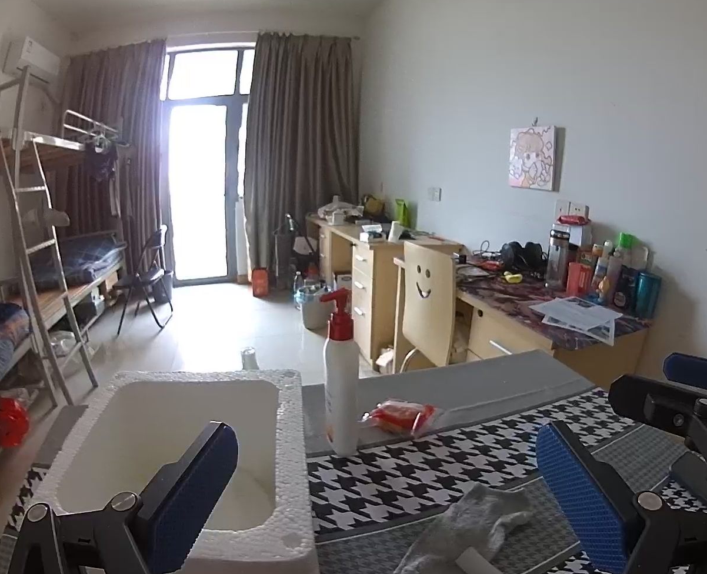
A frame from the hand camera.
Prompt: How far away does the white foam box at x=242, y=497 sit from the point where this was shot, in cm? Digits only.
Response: 27.5

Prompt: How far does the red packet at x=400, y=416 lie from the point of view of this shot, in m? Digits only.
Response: 0.455

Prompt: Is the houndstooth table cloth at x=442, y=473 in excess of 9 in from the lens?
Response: Yes

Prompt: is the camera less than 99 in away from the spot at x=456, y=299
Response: Yes

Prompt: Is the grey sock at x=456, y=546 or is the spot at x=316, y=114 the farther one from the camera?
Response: spot at x=316, y=114

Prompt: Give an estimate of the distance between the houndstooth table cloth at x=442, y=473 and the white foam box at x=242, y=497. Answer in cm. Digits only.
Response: 23.0

